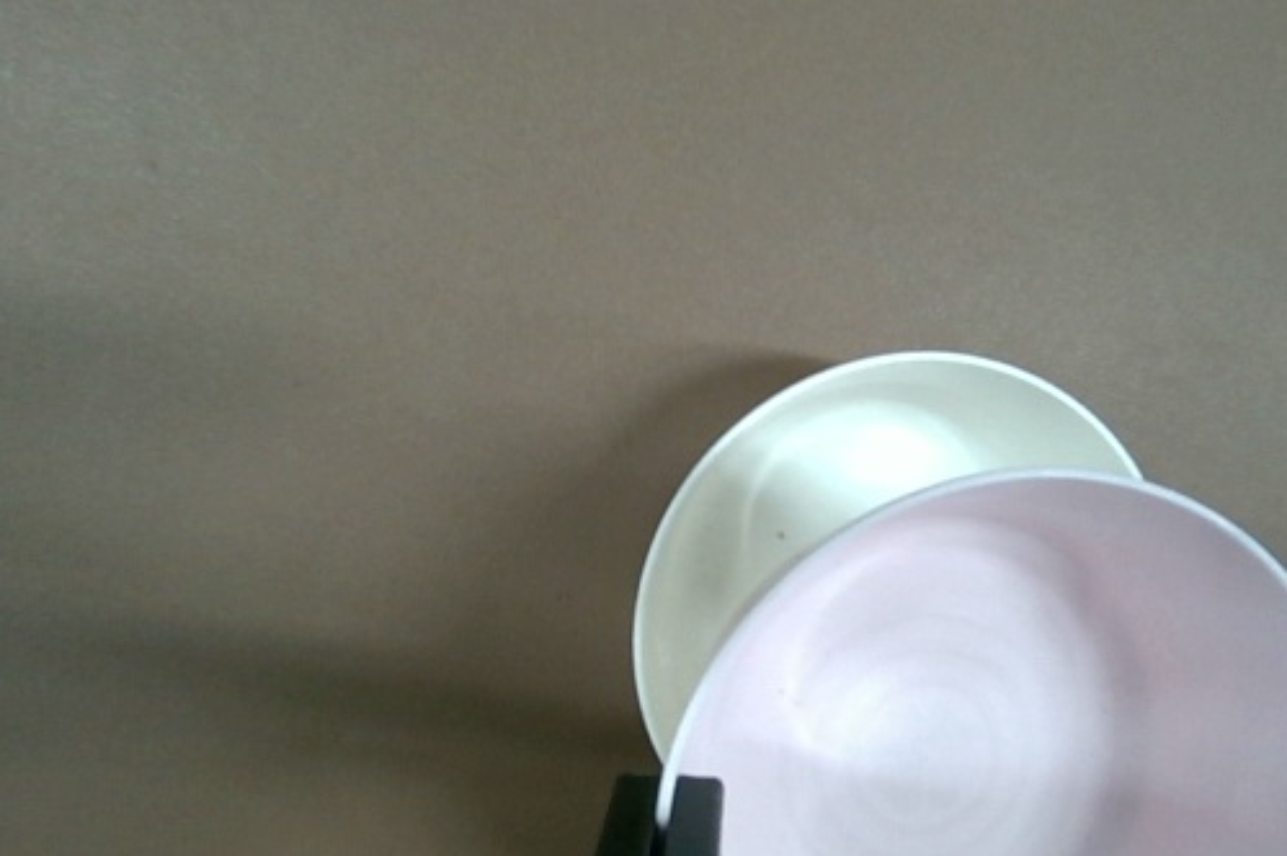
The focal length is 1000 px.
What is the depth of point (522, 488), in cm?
23.2
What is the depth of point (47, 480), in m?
0.215
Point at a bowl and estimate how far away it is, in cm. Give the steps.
Pixel: (862, 434)
Endpoints: (632, 629), (1043, 382)
Size in the image = sqrt((1043 - 632)**2 + (629 - 382)**2) = 480 px
Physical size ~ 10.3 cm
Depth = focal length * physical size / size in the image = 1000 * 10.3 / 480 = 21.5 cm
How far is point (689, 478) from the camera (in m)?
0.222
